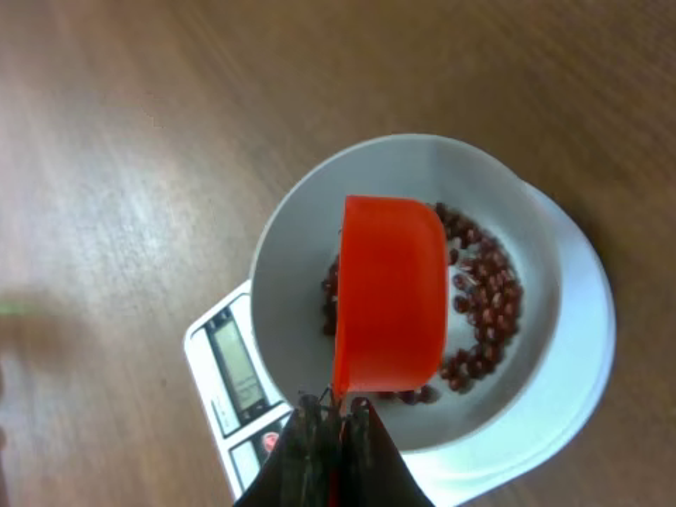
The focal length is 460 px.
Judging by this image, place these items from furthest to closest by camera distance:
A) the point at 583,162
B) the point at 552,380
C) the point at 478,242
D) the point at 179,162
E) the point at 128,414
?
1. the point at 179,162
2. the point at 128,414
3. the point at 583,162
4. the point at 478,242
5. the point at 552,380

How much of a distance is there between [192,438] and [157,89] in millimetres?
279

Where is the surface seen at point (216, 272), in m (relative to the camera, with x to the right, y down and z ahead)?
(-0.083, 0.013, 0.312)

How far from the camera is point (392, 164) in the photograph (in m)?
0.193

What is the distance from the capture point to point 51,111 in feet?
1.444

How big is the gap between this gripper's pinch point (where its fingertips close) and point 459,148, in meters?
0.115

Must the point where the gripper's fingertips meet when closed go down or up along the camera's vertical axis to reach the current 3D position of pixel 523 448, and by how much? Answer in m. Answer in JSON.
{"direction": "down", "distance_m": 0.043}

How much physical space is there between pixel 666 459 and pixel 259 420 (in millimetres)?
193

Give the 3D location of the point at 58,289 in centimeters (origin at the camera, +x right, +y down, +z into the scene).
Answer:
(-22.8, 2.9, 37.3)

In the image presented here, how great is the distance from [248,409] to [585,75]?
26.1cm

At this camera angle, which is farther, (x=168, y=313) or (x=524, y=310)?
(x=168, y=313)

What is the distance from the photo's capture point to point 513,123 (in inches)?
10.02

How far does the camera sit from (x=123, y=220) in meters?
0.362

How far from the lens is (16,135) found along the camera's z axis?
0.455 m

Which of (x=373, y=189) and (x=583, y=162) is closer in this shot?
(x=373, y=189)

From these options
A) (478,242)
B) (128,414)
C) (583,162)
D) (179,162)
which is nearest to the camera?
(478,242)

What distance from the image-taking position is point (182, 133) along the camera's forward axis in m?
0.359

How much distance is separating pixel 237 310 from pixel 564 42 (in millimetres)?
242

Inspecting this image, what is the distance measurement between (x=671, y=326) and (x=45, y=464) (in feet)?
1.328

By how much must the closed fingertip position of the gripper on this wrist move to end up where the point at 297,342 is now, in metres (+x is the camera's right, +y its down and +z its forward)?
(-0.018, 0.004, 0.104)

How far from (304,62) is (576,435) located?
0.284 metres

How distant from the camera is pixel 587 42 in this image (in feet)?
0.816

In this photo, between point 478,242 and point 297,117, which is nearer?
point 478,242

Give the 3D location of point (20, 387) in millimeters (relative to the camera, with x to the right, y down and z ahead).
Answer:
(-253, 107, 363)

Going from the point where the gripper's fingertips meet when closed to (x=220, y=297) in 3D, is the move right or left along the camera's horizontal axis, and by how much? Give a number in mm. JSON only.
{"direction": "left", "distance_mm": 79}

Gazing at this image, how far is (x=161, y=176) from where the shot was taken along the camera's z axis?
1.171ft

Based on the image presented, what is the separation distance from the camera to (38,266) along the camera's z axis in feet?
1.283
